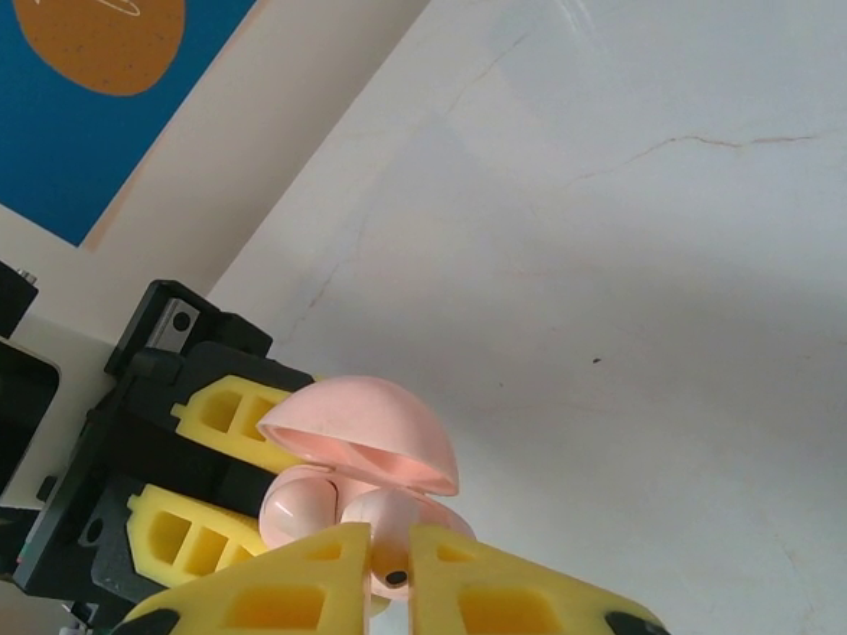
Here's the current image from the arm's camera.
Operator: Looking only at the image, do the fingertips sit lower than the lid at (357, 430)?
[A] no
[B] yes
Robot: [B]
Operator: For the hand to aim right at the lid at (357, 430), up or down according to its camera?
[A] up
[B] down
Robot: [A]
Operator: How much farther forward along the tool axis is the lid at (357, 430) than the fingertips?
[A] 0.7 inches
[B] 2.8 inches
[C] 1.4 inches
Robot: [A]
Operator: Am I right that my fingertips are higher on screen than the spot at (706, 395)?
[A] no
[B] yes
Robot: [A]
